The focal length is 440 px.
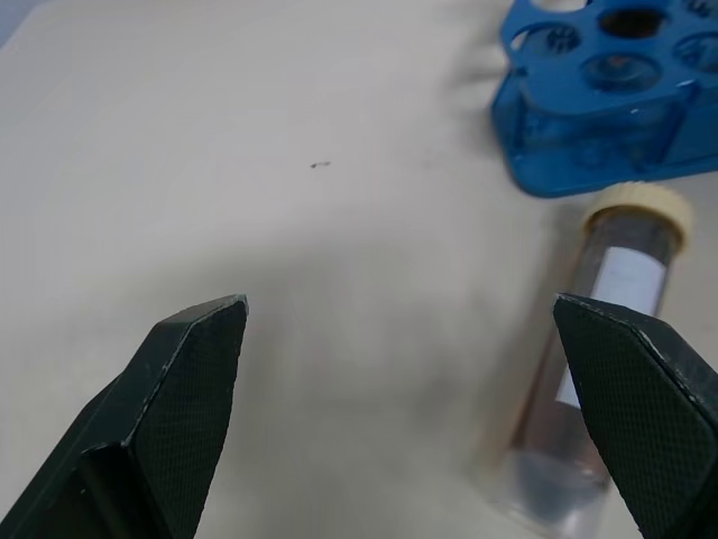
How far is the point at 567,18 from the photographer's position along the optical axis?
0.188m

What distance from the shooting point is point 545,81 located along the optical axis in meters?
0.171

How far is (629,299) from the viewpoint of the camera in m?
0.132

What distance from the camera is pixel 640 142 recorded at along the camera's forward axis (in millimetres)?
188

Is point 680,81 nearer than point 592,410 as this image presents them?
No

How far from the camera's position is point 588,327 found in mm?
87

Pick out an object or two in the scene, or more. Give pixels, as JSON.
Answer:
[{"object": "brown tube", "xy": [544, 419]}]

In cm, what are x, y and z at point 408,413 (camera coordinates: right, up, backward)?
(1.7, -4.7, -14.6)

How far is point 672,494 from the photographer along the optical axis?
6.4 centimetres

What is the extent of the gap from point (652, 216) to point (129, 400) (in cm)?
15.7

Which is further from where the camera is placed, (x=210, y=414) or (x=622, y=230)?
(x=622, y=230)

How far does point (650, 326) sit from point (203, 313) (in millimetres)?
78

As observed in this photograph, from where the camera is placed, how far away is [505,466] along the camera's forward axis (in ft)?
0.412

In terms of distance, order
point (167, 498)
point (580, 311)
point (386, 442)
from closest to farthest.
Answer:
point (167, 498)
point (580, 311)
point (386, 442)

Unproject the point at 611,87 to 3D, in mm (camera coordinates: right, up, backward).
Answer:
(97, 70, -168)

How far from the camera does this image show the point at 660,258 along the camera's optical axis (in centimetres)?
13.8

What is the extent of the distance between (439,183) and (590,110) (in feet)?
0.225

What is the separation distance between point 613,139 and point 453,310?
4.23 inches
